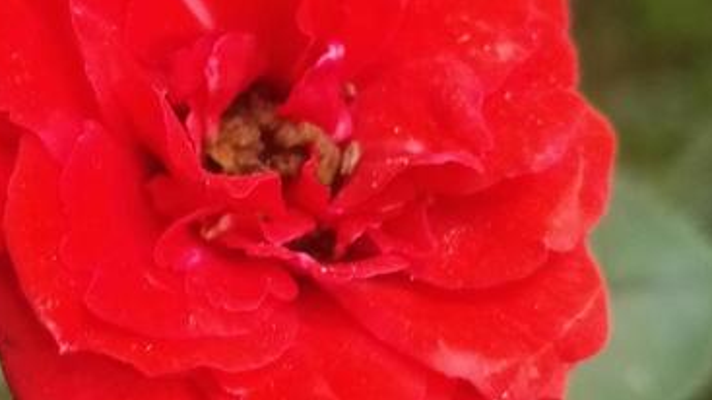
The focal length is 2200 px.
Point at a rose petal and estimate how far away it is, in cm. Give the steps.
Position in the image: (117, 268)
Opposite edges: (14, 173), (247, 367)
Apparent size = √((247 - 14)² + (367 - 173)²) = 303 px
True size ≈ 2.4 cm
Depth = focal length × true size / apparent size = 2200 × 2.4 / 303 = 17.4 cm
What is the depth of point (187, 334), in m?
0.176
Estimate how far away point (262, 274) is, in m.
0.185
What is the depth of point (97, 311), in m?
0.174
